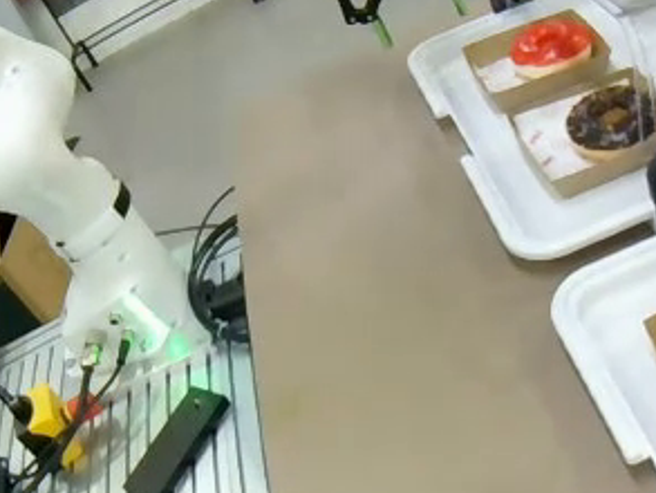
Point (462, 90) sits 92.3 cm from the camera.
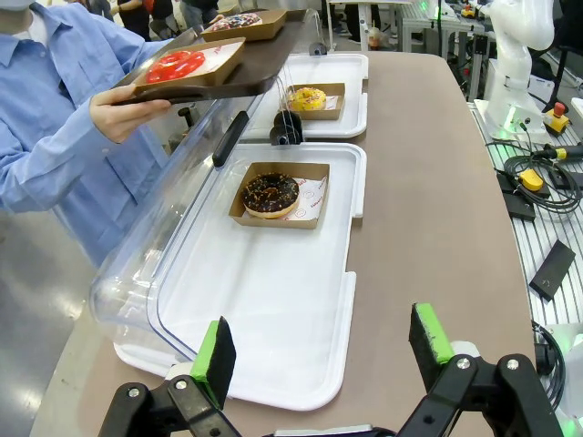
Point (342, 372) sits 33.1 cm from the camera.
